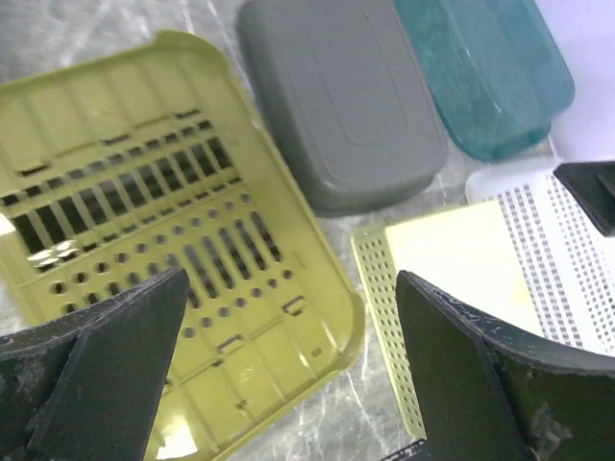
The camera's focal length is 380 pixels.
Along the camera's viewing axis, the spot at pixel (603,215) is 298 mm out.
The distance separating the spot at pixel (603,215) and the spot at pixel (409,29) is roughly 457 mm.
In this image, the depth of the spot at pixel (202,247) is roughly 315 mm.
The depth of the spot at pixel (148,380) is 113 mm.
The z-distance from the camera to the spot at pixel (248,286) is 321 mm.
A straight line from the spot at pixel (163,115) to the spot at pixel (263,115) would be 198 mm long.
